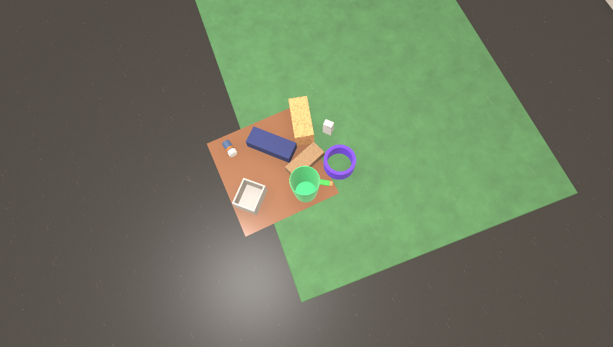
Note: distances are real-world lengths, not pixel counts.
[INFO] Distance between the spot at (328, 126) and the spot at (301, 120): 8.6cm
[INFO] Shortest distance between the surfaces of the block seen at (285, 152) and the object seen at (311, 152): 0.8cm
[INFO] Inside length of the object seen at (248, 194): 7.3cm
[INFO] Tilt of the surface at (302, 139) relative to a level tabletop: 89°
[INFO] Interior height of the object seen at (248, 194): 4.6cm
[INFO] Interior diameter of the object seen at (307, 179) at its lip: 8.1cm
